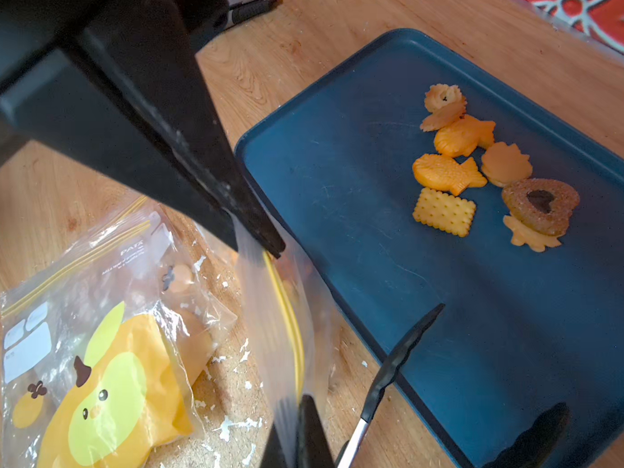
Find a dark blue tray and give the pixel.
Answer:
(412,305)

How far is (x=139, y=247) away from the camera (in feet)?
1.027

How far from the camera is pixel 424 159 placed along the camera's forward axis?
297 millimetres

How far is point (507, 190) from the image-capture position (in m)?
0.267

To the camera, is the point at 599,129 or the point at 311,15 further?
the point at 311,15

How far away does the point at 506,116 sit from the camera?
32.5 cm

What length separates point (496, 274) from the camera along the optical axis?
0.264 meters

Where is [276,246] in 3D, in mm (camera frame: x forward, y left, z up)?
(107, 13, -4)

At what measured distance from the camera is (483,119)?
0.327m

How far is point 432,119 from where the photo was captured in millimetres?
314

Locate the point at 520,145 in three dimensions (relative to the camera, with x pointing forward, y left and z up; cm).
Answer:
(31.0, -20.3, 8.0)

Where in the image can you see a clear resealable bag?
(276, 333)

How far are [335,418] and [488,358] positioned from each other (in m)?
0.127

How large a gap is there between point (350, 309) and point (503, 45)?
34.4cm

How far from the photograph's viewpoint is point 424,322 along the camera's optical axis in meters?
0.231

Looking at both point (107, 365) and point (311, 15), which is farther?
point (311, 15)

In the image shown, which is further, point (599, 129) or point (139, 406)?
point (599, 129)

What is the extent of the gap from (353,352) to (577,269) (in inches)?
7.58

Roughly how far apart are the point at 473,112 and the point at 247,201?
12.79 inches
